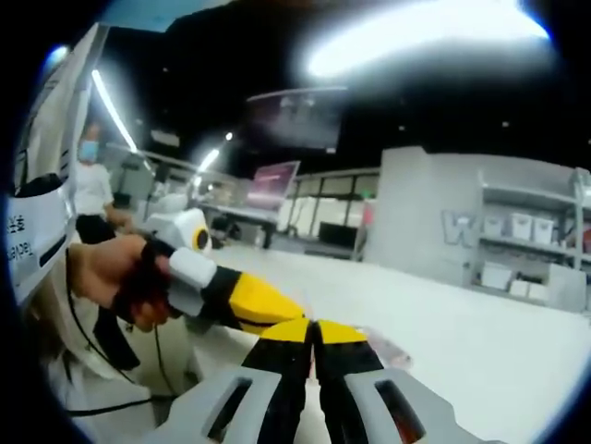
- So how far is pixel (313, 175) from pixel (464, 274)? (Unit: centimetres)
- 438.8 centimetres
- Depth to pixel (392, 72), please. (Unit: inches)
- 68.3 inches
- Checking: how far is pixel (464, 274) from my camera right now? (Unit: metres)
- 1.957 metres
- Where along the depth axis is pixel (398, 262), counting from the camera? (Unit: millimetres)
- 2832 millimetres
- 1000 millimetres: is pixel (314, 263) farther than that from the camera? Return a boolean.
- false
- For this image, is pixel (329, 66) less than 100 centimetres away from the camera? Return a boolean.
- false
